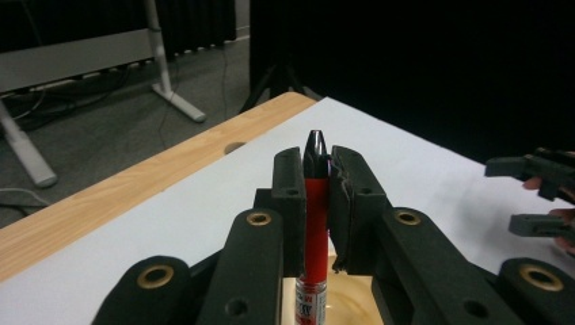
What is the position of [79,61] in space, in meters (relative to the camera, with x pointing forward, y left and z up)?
(1.431, 1.021, 0.498)

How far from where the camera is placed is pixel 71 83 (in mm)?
1855

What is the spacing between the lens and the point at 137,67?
2114mm

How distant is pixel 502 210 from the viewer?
430mm

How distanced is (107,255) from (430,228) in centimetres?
35.0

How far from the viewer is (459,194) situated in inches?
17.66

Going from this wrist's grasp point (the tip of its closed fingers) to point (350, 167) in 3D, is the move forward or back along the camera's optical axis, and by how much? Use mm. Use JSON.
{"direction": "back", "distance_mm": 22}

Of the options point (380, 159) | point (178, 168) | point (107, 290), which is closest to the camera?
point (107, 290)

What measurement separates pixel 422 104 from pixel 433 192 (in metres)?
0.62

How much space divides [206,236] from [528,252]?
0.41 metres

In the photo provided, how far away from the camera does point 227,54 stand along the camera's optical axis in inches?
96.94

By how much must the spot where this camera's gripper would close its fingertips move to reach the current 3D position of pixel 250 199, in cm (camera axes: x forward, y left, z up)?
(28.7, 6.0, -4.2)

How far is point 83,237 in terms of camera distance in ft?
1.09

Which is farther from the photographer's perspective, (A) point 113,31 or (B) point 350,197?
(A) point 113,31

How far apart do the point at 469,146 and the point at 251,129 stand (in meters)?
0.72

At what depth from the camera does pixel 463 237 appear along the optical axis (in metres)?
0.39

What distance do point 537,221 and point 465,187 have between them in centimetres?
18.8

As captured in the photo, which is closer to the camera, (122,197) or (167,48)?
(122,197)

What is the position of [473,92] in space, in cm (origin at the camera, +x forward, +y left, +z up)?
(83.7, -53.3, 20.2)

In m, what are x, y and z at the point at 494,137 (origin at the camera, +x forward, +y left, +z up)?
(0.842, -0.595, 0.074)

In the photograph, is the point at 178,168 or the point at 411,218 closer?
the point at 411,218

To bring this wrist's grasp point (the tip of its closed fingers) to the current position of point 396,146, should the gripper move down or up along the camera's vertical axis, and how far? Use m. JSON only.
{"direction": "up", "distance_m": 0.037}

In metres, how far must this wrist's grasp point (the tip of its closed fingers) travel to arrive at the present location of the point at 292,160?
0.02

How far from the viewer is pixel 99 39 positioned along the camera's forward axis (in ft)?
4.75

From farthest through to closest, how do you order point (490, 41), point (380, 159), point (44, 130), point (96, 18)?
point (96, 18), point (44, 130), point (490, 41), point (380, 159)

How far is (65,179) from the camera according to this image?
1247 millimetres

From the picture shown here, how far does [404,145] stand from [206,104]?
150.0 cm
